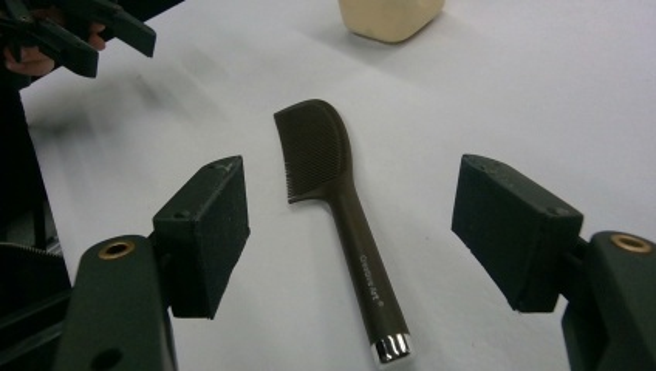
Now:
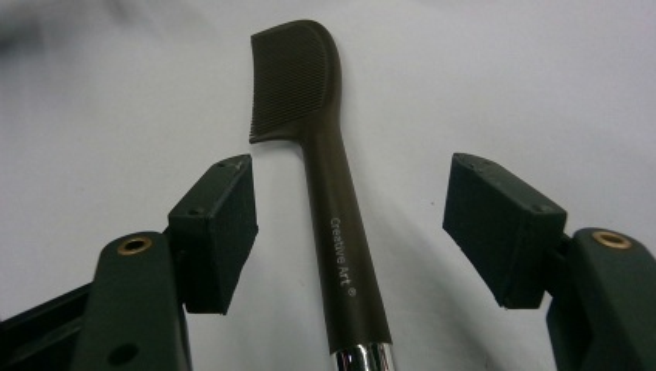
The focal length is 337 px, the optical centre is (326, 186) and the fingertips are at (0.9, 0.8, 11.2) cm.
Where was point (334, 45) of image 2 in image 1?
[341, 119]
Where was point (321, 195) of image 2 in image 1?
[350, 240]
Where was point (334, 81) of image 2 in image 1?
[346, 148]
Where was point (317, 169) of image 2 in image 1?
[344, 222]
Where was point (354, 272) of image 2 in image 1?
[381, 290]
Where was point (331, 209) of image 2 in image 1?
[359, 249]
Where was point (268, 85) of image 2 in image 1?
[295, 155]
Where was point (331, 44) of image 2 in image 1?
[338, 118]
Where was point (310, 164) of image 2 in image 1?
[337, 217]
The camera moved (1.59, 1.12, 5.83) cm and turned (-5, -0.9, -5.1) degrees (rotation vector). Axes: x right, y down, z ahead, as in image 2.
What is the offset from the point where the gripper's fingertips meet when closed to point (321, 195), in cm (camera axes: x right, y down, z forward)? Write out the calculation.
Same point in image 1: (350, 240)
Lens distortion: small
With the camera's turn undone = (350, 240) rotated by (5, 0.9, 5.1) degrees = (351, 212)
Disparity in x = 351 - 321 = 30 px
Pixels from centre = 351 - 326 = 25 px
Depth = (focal length · move right - pixels from centre · move ahead) / disparity = (337 · 1.59 - 25 · 5.83) / 30 = (535.83 - 145.75) / 30 = 390.08 / 30 = 13.0 cm
Right of the camera = (x - centre x) · depth / focal length = (321 - 326) · 13.0 / 337 = -0.2 cm
Down from the camera = (y - centre y) · depth / focal length = (195 - 186) · 13.0 / 337 = 0.3 cm
From the fingertips = (right, down, depth) - fingertips = (-0.2, 0.3, 13.0) - (0.9, 0.8, 11.2) = (-1.1, -0.5, 1.8) cm
Would the fingertips close on that exact spot? no
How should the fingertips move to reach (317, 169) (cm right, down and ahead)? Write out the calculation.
Same point in image 1: (344, 222)
Lens distortion: small
With the camera's turn undone = (344, 222) rotated by (5, 0.9, 5.1) degrees = (347, 194)
Disparity in x = 347 - 317 = 30 px
Pixels from centre = 347 - 326 = 21 px
Depth = (focal length · move right - pixels from centre · move ahead) / disparity = (337 · 1.59 - 21 · 5.83) / 30 = (535.83 - 122.43) / 30 = 413.4 / 30 = 13.8 cm
Right of the camera = (x - centre x) · depth / focal length = (317 - 326) · 13.8 / 337 = -0.4 cm
Down from the camera = (y - centre y) · depth / focal length = (169 - 186) · 13.8 / 337 = -0.7 cm
From the fingertips = (right, down, depth) - fingertips = (-0.4, -0.7, 13.8) - (0.9, 0.8, 11.2) = (-1.3, -1.5, 2.6) cm
Would the fingertips close on that exact spot? no
